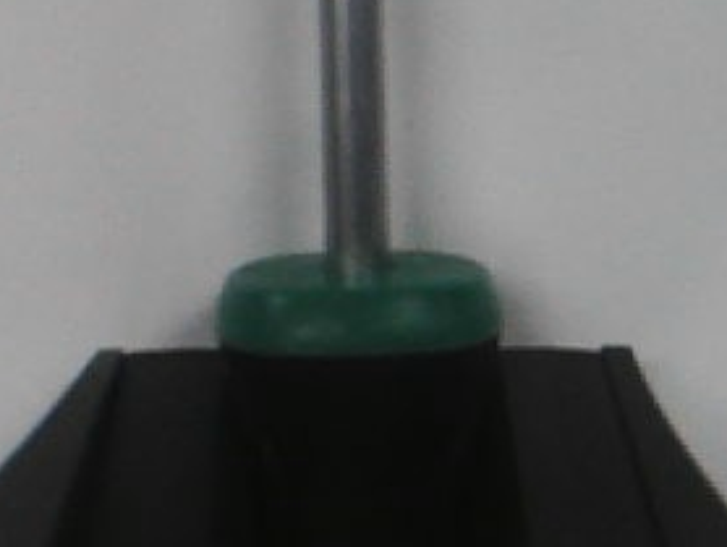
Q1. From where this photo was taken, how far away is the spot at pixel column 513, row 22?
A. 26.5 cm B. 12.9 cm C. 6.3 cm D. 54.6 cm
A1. B

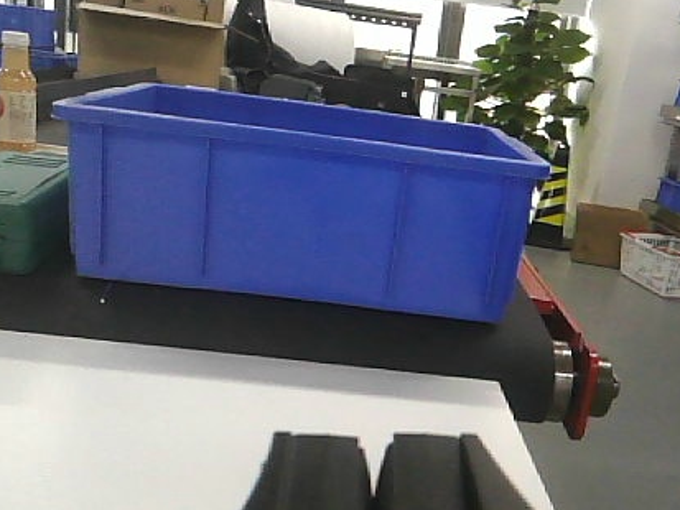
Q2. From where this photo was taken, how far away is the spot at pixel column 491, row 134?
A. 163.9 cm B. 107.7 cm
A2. B

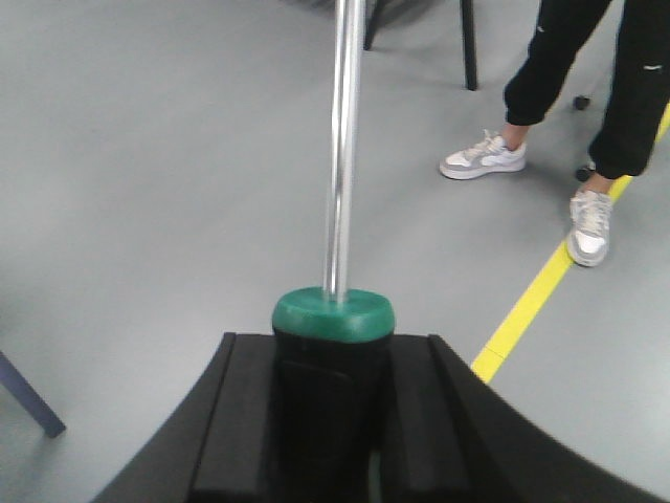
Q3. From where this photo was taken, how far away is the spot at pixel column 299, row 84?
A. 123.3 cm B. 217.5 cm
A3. B

